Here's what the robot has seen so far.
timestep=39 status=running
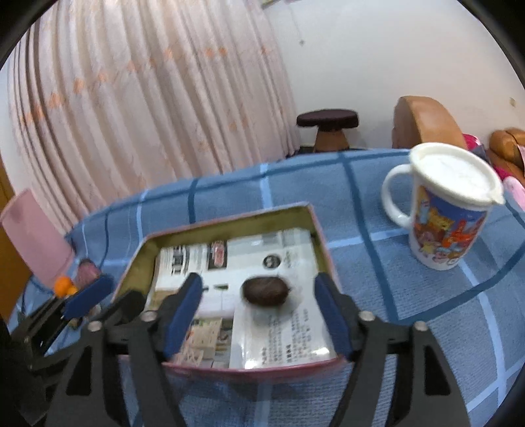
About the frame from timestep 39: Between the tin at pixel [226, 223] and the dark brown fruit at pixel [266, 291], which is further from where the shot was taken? The tin
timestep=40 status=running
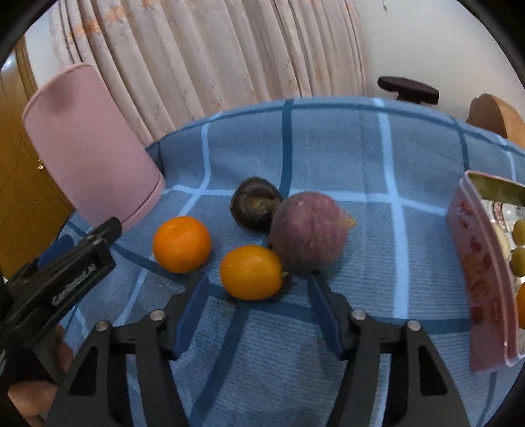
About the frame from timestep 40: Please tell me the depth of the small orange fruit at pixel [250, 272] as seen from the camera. 11.1 cm
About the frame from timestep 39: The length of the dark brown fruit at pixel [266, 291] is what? 3.7 cm
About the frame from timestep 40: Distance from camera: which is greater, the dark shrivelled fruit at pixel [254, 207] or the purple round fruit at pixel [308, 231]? The dark shrivelled fruit
